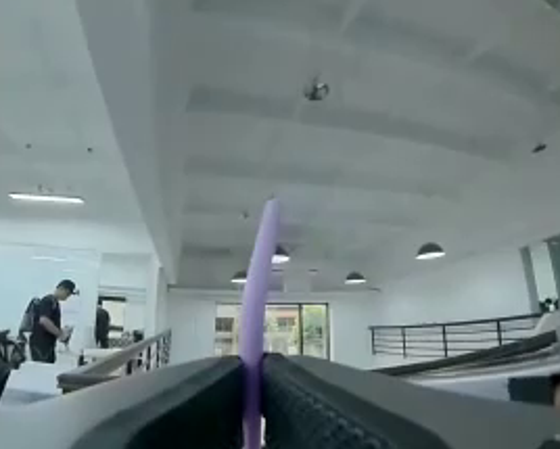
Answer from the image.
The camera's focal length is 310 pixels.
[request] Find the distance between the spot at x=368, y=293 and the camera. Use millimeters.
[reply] 7499 mm
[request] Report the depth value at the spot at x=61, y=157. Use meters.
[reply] 4.30 m
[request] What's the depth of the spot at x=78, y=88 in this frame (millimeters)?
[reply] 2995 mm
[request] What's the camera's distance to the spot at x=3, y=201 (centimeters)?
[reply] 437 cm
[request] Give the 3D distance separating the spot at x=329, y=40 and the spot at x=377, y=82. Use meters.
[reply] 0.99 m
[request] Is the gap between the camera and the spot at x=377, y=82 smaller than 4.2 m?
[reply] yes
